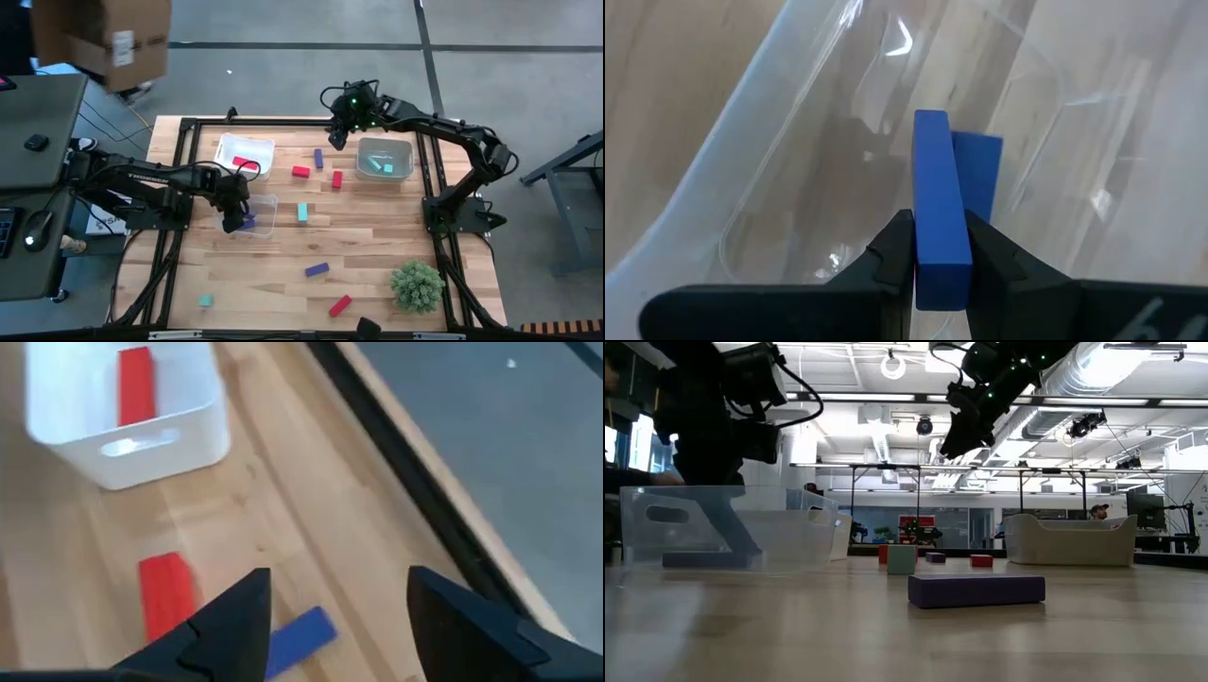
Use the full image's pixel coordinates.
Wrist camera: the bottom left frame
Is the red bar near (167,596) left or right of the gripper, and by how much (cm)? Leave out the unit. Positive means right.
-10.7
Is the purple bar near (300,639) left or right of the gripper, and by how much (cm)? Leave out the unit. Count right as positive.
-1.5
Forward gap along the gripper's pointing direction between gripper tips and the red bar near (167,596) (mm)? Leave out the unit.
151
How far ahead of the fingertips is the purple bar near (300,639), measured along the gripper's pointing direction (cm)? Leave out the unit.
14.3
